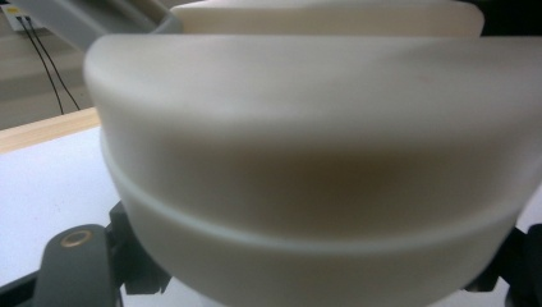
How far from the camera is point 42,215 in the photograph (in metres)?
0.17

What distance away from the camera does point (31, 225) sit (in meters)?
0.16

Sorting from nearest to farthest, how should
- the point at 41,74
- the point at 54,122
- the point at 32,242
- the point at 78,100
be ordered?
the point at 32,242, the point at 54,122, the point at 41,74, the point at 78,100

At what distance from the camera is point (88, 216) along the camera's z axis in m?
0.17

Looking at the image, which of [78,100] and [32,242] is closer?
[32,242]

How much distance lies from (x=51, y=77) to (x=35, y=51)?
0.10 m

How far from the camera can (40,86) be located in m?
1.05

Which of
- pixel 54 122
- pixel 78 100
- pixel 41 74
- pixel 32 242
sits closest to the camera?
pixel 32 242

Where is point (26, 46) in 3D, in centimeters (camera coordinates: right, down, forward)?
(-87.4, -38.2, 98.3)

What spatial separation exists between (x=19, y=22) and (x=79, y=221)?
1186 mm

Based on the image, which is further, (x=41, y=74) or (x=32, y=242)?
(x=41, y=74)

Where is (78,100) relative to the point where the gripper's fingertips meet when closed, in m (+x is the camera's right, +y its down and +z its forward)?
(-0.821, -0.232, 1.045)

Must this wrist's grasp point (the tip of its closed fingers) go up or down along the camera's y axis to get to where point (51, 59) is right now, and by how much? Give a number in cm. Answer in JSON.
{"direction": "up", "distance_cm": 36.6}

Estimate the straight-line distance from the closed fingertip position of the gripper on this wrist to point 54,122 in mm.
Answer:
319

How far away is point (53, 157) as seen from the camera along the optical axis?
0.715ft

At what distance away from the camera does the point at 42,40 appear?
1.01 meters

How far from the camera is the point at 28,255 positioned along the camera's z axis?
14.8cm

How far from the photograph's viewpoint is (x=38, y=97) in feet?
3.48

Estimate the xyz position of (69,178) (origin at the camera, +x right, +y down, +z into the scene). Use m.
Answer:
(-0.145, 0.018, 0.198)

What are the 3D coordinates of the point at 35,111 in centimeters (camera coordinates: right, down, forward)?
(-92.1, -16.4, 107.3)

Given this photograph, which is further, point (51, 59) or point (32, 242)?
point (51, 59)

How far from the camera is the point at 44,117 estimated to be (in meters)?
1.10

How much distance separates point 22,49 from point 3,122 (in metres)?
0.28

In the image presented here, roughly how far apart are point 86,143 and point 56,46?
3.655ft

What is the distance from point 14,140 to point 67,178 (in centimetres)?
14.2

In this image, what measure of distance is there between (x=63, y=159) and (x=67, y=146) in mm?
18
